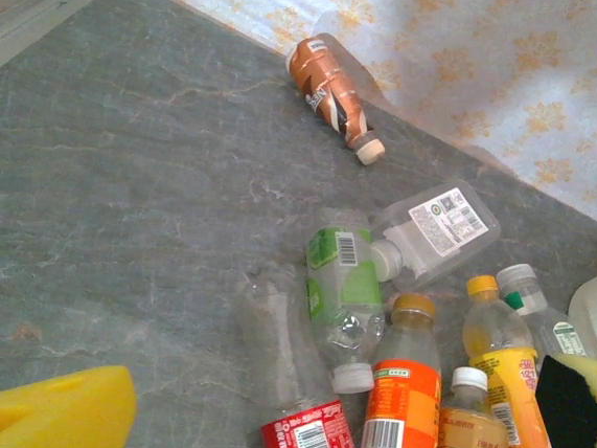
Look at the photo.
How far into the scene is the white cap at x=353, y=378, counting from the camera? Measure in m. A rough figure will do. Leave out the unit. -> 0.33
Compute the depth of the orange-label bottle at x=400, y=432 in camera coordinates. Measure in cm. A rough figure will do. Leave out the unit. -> 30
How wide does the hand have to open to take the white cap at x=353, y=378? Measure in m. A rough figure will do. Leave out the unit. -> 0.03
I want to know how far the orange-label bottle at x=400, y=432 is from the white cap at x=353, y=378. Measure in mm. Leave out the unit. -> 52
